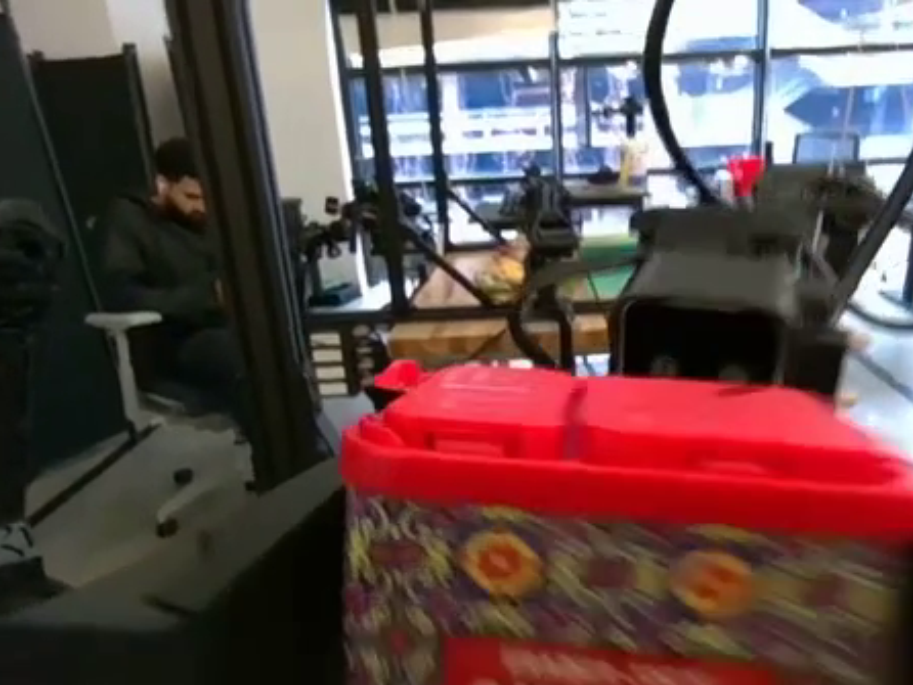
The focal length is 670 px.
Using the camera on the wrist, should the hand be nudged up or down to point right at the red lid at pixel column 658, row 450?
Up.

